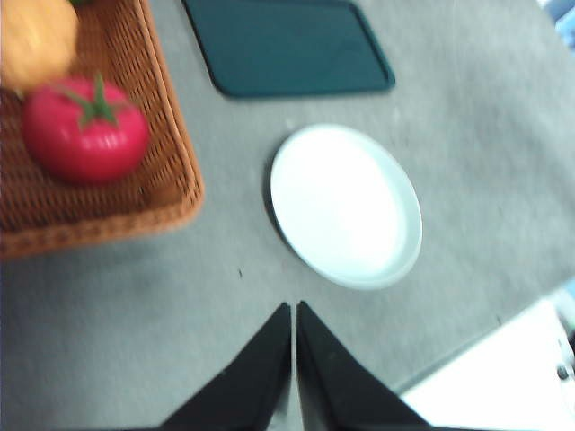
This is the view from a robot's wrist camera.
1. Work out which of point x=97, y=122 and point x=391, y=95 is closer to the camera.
It looks like point x=97, y=122 is nearer.
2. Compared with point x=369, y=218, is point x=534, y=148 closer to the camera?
No.
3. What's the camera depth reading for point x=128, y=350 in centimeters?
It's roughly 30.7 centimeters from the lens.
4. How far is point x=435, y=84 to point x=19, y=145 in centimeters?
Roughly 54.1 centimeters in a straight line.
